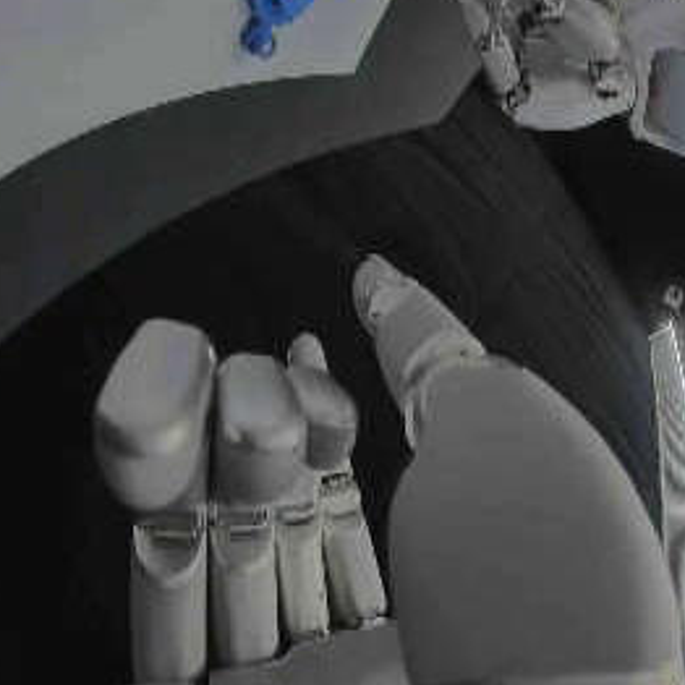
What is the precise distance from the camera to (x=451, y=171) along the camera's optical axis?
1352 millimetres

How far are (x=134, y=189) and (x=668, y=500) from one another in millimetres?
2396

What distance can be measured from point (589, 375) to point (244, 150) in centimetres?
151.5

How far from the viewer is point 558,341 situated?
1252mm

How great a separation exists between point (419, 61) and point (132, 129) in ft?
1.33

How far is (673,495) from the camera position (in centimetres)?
133.1

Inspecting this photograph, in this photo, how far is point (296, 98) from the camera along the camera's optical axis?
0.33 m

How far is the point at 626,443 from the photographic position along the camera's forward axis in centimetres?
123.8

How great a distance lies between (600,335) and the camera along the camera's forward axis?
1.49 metres

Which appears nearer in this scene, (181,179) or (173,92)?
(173,92)

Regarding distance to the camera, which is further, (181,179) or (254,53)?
(181,179)

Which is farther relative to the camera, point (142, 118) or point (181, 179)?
point (181, 179)

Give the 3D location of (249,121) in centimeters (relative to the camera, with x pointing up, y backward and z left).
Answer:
(16.5, -30.5, 8.8)

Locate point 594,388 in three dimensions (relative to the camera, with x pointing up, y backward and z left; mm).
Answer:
(-124, -1263, -1089)

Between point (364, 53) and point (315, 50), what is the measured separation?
93 mm

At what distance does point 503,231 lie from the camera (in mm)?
1374

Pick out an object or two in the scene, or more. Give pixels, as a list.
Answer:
- board (32, 32)

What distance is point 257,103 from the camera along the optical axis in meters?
0.30
